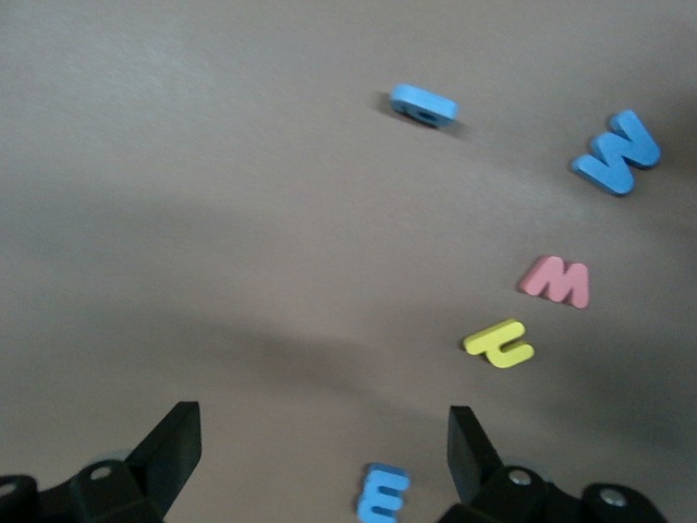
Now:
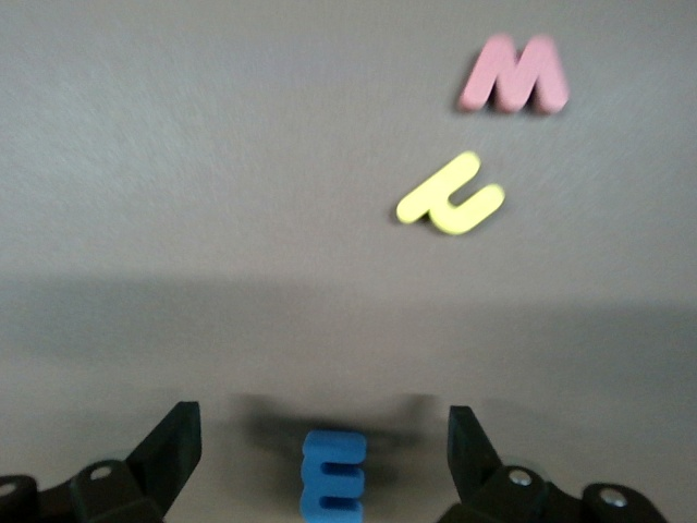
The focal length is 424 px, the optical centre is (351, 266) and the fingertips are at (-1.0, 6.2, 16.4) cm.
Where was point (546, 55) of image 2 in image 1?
[581, 276]
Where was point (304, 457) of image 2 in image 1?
[369, 481]
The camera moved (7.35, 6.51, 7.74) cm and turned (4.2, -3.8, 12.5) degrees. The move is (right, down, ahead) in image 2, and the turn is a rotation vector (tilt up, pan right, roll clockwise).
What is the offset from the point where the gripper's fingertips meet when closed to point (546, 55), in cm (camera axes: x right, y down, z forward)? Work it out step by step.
Match in image 1: (581, 276)
Lens distortion: small
Without the rotation = (581, 276) rotated by (-4.2, 3.8, -12.5) degrees = (619, 253)
Parallax in y = 253 - 55 = 198 px
Pixels from centre = 253 - 266 = -13 px
Depth = (focal length * move down - pixels from centre * move ahead) / parallax = (424 * 6.51 - (-13) * 7.74) / 198 = (2760.24 - (-100.62)) / 198 = 2860.86 / 198 = 14.4 cm
Right of the camera: about 6.7 cm
Down from the camera: about -7.3 cm
From the fingertips = (right, down, depth) - fingertips = (6.7, -7.3, 14.4) - (-1.0, 6.2, 16.4) = (7.7, -13.5, -2.0) cm
If I closed now, would that point be between the fingertips? no
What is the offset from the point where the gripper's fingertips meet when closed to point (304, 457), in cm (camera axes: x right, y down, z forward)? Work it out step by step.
Match in image 1: (369, 481)
Lens distortion: small
Without the rotation = (369, 481) rotated by (-4.2, 3.8, -12.5) degrees = (450, 511)
Parallax in x = 450 - 304 = 146 px
Pixels from centre = 450 - 351 = 99 px
Depth = (focal length * move right - pixels from centre * move ahead) / parallax = (424 * 7.35 - 99 * 7.74) / 146 = (3116.4 - 766.26) / 146 = 2350.14 / 146 = 16.1 cm
Right of the camera = (x - centre x) * depth / focal length = (304 - 351) * 16.1 / 424 = -1.8 cm
Down from the camera = (y - centre y) * depth / focal length = (457 - 266) * 16.1 / 424 = 7.3 cm
From the fingertips = (right, down, depth) - fingertips = (-1.8, 7.3, 16.1) - (-1.0, 6.2, 16.4) = (-0.8, 1.1, -0.3) cm
If I closed now, would that point be between the fingertips? maybe
